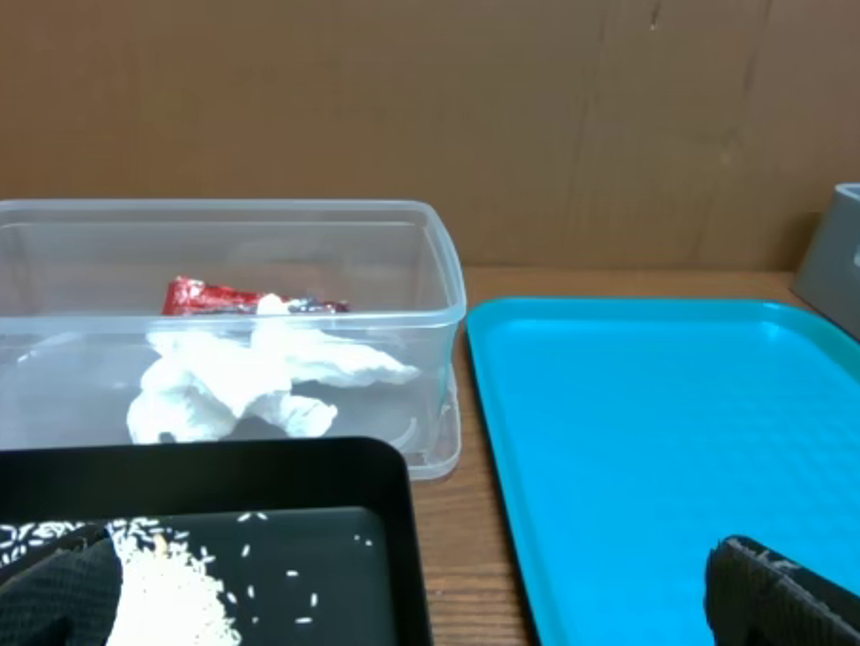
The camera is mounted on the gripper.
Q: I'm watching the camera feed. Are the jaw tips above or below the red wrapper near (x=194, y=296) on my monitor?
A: below
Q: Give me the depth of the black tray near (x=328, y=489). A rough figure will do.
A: 13 inches
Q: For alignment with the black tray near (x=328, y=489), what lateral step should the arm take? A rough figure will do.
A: 2 inches left
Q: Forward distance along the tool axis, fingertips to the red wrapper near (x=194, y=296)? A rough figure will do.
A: 13 inches
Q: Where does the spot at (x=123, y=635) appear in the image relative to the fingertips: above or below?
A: below
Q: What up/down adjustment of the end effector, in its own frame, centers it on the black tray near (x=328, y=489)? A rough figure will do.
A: 5 inches down
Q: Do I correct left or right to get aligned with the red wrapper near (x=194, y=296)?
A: left
